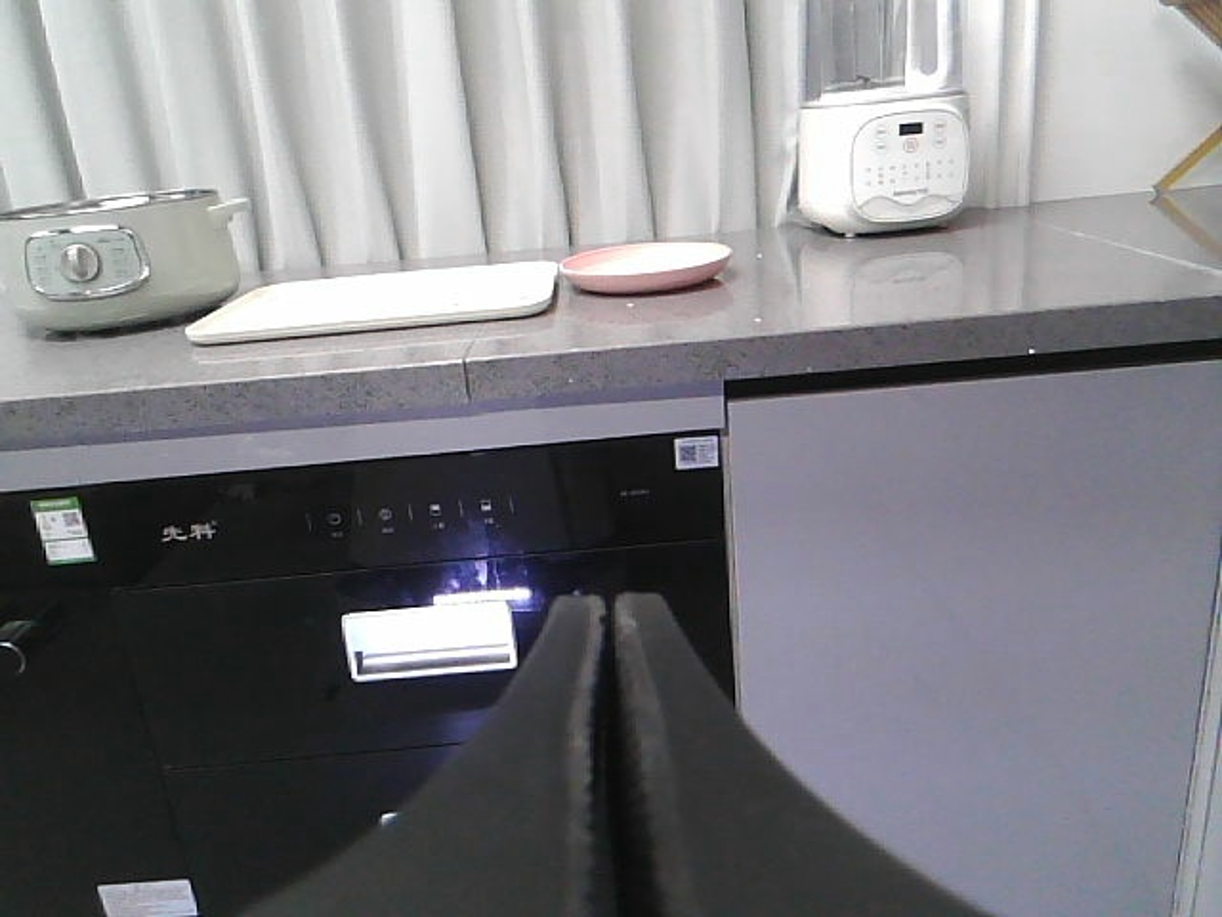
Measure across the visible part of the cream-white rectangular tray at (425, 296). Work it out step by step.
Real size: about 38.3 cm
Endpoints: (203, 317), (553, 285)
Size in the image = sqrt((553 - 203)^2 + (317 - 285)^2) = 351 px
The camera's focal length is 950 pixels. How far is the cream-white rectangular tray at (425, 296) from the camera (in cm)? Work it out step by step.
Depth = focal length * real size / size in the image = 950 * 38.3 / 351 = 103.7 cm
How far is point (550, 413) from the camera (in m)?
0.857
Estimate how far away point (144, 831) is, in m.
1.011
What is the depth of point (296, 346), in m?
0.931
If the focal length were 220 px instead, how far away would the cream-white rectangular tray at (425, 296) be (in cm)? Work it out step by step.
Depth = focal length * real size / size in the image = 220 * 38.3 / 351 = 24.0 cm
